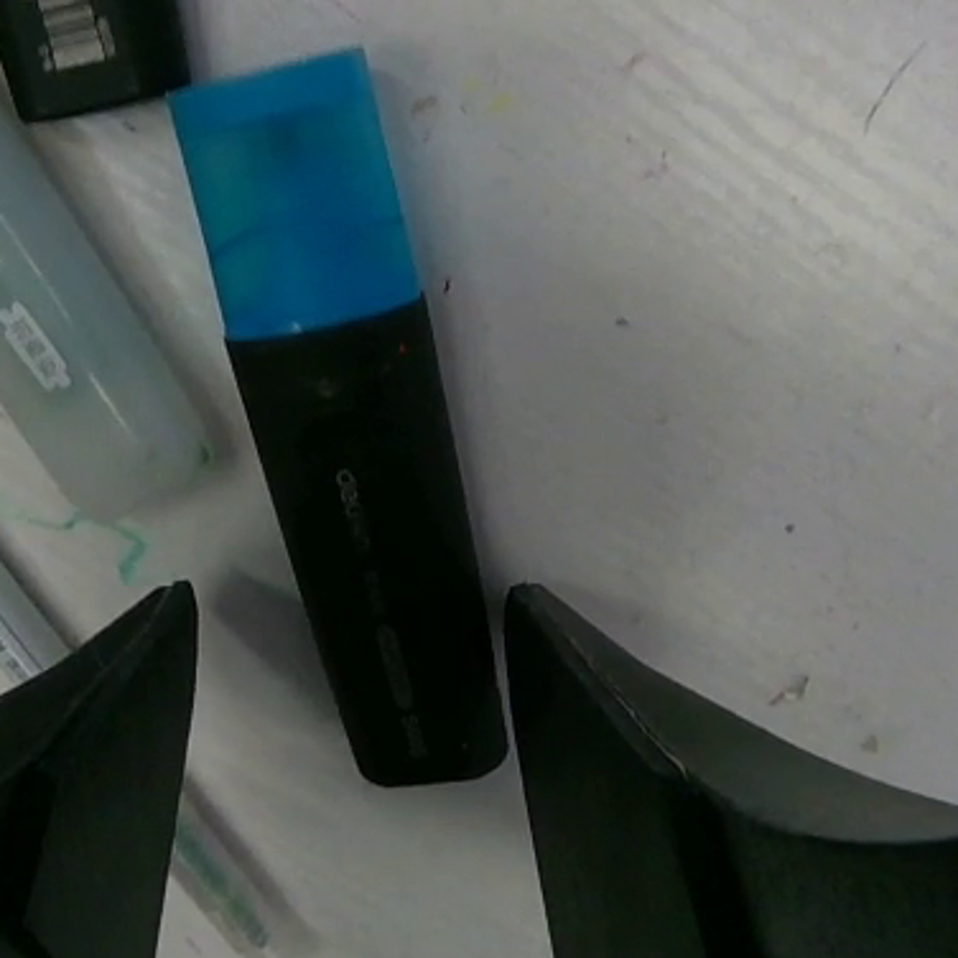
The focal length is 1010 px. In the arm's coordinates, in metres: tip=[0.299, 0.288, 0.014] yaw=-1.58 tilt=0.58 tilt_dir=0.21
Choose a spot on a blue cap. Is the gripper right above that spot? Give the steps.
Blue cap: at (284, 154)
Where the gripper would land: (350, 559)
Gap right in the picture ~ -0.006 m
Gap up in the picture ~ 0.059 m
Picture right, in the arm's axes = (cos(yaw), sin(yaw)) = (cos(-1.58), sin(-1.58)) = (-0.009, -1.000)
Picture up, in the arm's axes = (-sin(yaw), cos(yaw)) = (1.000, -0.009)
Move = gap right * picture right + gap up * picture up = -0.006 * (-0.009, -1.000) + 0.059 * (1.000, -0.009) = (0.059, 0.005) m
New position = tip + move = (0.299, 0.288) + (0.059, 0.005) = (0.358, 0.293) m
Length of the move = sqrt(0.059**2 + 0.005**2) = 0.059 m
Lined up (within 0.02 m)? 0.059 >= 0.02, so no
